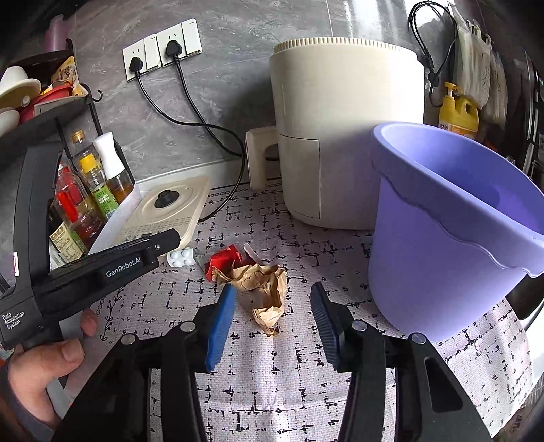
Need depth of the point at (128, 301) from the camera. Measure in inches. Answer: 9.5 inches
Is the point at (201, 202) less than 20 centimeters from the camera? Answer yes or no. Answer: no
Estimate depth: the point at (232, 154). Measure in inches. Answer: 17.0 inches
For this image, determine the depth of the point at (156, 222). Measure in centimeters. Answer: 33.1 centimeters
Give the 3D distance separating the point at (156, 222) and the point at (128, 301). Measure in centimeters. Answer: 14.8 centimeters
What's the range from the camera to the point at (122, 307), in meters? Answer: 0.232 meters
